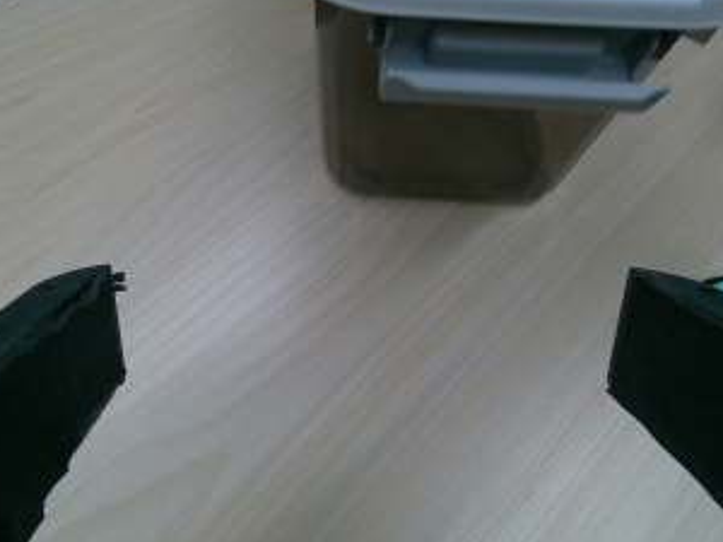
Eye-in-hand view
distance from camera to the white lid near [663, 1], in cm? 16.2
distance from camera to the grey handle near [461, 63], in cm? 17.9
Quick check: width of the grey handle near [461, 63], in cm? 2.5
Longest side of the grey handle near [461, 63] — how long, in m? 0.089
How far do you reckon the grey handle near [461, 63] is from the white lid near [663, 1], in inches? 2.5
